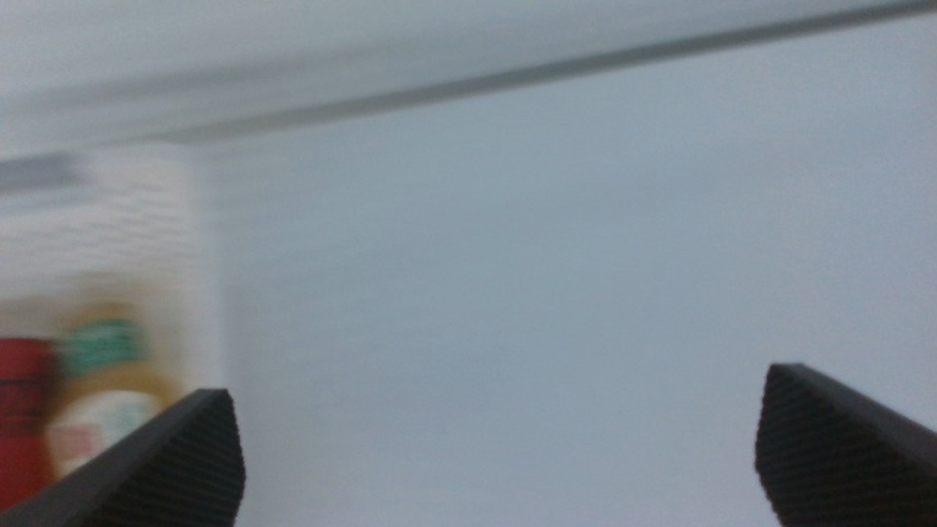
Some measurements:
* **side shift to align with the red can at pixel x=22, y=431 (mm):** left 242
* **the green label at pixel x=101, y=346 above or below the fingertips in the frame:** above
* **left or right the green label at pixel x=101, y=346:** left
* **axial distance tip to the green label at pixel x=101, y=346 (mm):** 252
